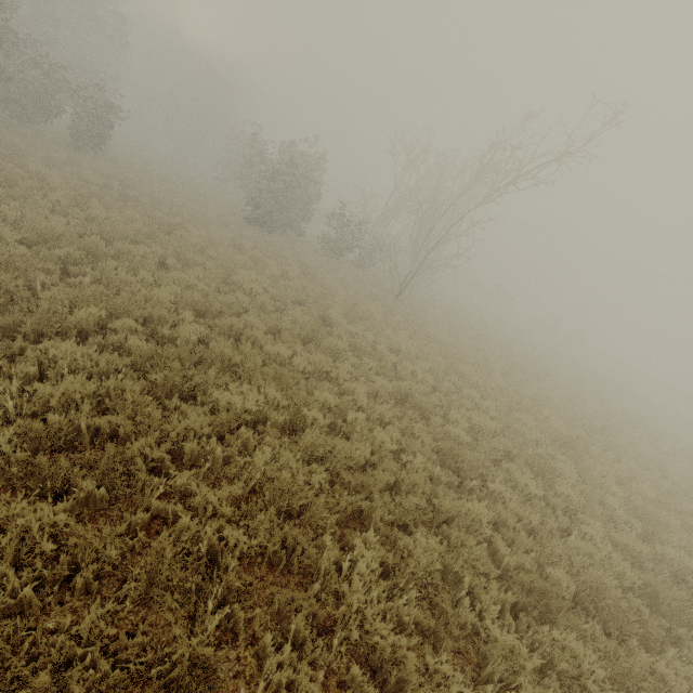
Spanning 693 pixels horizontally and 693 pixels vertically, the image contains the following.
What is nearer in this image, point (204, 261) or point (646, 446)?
point (204, 261)

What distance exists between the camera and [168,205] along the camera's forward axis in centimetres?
1736

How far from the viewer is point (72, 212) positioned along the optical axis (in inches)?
419

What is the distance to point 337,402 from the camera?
22.6 feet

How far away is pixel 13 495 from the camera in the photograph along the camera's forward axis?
11.5 feet

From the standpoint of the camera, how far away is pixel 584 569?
5.86m

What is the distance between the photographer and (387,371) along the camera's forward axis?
9.53m

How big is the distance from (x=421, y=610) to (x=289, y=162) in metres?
22.9

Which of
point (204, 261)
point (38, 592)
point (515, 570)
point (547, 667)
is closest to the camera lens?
point (38, 592)

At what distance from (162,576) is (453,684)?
2890 millimetres

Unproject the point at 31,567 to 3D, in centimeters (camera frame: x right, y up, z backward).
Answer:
(-264, -186, -290)

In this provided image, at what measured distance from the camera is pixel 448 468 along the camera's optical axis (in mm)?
7133

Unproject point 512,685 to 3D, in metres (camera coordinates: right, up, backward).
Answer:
(1.68, -3.42, -3.49)

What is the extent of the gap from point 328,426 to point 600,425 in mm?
12948

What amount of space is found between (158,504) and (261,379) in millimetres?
3181

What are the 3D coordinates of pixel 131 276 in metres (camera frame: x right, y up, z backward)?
(-5.38, 1.75, -8.67)

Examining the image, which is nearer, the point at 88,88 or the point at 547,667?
the point at 547,667

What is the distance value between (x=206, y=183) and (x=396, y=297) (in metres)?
25.5

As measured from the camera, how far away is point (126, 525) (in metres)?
3.61

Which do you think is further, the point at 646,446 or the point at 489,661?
the point at 646,446

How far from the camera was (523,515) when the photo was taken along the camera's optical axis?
252 inches

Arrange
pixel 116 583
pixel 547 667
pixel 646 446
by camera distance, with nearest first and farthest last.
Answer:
pixel 116 583 → pixel 547 667 → pixel 646 446
